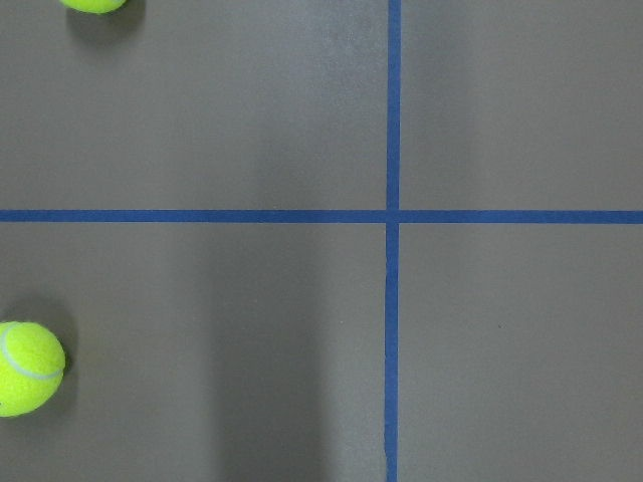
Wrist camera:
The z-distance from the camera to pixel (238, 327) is 14.6 inches.
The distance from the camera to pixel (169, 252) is 14.8 inches.
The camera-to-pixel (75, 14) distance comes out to 15.4 inches.
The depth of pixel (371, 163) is 14.5 inches.
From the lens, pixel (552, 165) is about 14.0 inches away.
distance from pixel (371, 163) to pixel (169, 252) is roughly 7.0 inches
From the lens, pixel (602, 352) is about 13.8 inches away.
